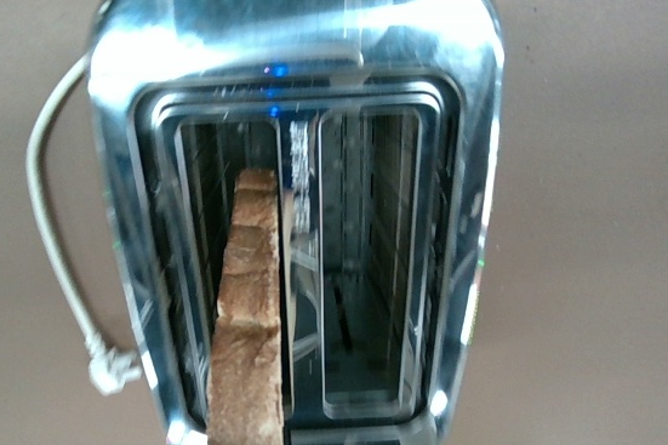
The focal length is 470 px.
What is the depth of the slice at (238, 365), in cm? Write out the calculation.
True size ≈ 2.0 cm
Endpoints: (210, 365), (280, 365)
Size in the image = 280 - 210 = 70 px
Distance = focal length * true size / size in the image = 470 * 2.0 / 70 = 13.4 cm
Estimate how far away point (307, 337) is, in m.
0.211
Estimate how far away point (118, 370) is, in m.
0.440
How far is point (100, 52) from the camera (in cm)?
16.0
